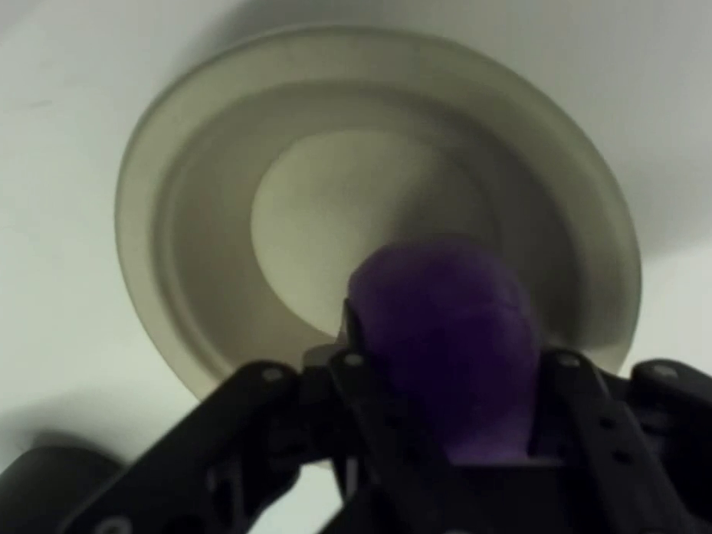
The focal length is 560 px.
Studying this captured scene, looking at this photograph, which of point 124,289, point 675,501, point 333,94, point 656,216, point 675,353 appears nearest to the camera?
point 675,501

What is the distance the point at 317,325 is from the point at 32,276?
5.86 inches

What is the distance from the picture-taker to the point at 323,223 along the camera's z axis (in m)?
0.193

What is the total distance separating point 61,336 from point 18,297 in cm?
2.9

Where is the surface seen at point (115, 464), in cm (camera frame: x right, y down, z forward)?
(-14.2, 11.6, 32.1)

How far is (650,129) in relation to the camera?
16.6 centimetres

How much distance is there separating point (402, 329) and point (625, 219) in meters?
0.064

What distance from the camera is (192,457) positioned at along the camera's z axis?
9.3 centimetres

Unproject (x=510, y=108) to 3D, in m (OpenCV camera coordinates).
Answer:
(0.036, -0.037, 0.136)

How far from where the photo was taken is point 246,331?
200 mm

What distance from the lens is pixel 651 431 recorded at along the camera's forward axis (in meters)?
0.123

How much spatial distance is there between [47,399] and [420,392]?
0.268 metres

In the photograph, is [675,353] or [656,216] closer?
[656,216]

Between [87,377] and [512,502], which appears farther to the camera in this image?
[87,377]

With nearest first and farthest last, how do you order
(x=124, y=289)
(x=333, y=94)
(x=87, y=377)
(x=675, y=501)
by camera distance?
(x=675, y=501), (x=333, y=94), (x=124, y=289), (x=87, y=377)

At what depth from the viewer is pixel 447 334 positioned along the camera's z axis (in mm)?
129

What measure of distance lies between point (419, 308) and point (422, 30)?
0.085 metres

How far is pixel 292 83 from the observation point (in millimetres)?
142

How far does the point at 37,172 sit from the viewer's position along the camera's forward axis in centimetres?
22.7

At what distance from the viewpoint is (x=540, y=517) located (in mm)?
88

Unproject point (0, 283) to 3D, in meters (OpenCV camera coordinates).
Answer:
(-0.177, 0.008, 0.268)

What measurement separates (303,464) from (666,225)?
13.2cm

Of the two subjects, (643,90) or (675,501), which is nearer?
(675,501)
